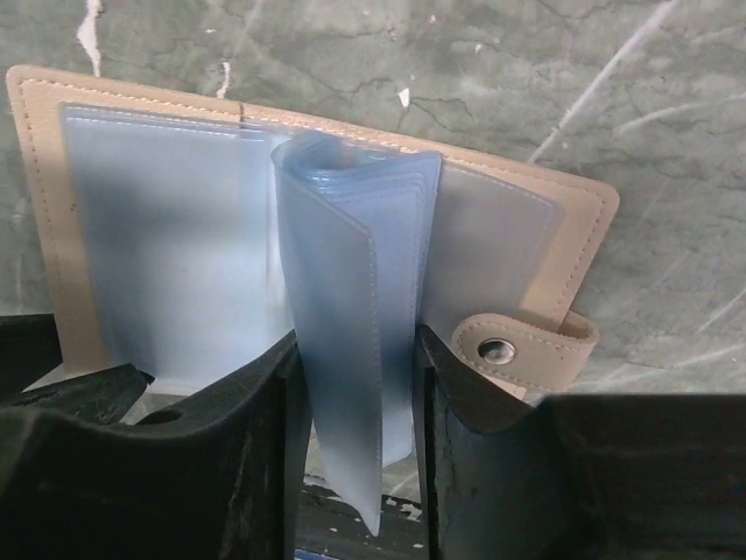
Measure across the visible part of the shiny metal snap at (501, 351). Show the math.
Physical size ≈ 1.2 cm
Edge pixels: (478, 351), (515, 351)
Size in the image = 515 - 478 = 37 px
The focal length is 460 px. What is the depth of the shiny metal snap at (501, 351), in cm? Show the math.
Depth = focal length * physical size / size in the image = 460 * 1.2 / 37 = 14.9 cm
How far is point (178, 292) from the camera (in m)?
0.154
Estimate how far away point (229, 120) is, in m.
0.124
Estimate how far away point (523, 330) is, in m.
0.145
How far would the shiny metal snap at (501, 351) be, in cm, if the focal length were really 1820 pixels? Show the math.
Depth = focal length * physical size / size in the image = 1820 * 1.2 / 37 = 59.0 cm
